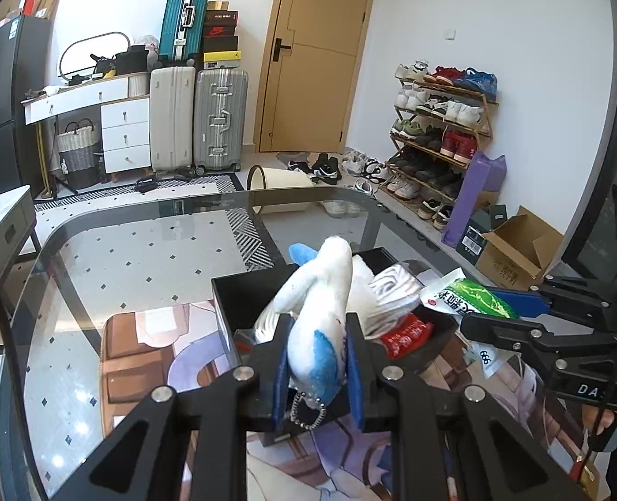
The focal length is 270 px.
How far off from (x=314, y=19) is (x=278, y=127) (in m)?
1.071

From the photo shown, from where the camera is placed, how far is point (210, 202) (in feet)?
1.587

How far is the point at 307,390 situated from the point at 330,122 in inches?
102.97

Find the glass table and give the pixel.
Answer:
(144, 241)

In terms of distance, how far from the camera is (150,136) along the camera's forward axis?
55.14 inches

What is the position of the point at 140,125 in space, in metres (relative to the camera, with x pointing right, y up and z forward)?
(-1.064, 0.785, 1.333)

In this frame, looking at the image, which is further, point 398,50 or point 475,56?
point 398,50

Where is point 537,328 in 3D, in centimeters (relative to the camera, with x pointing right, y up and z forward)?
(12.5, -4.3, 10.5)

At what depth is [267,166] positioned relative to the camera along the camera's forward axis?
1.974 metres

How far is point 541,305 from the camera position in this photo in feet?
0.428

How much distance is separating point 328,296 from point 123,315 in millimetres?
243

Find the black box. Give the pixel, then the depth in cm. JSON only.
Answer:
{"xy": [250, 307], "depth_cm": 22.5}

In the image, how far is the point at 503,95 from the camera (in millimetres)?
1069

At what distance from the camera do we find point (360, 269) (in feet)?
0.729

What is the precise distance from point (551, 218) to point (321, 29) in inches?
87.89

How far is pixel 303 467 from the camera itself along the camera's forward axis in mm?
149

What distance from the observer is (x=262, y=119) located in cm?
209.8

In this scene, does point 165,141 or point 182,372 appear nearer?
point 182,372

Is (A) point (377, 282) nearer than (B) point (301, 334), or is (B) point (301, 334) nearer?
(B) point (301, 334)

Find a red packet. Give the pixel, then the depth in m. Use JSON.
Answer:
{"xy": [405, 335], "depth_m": 0.203}
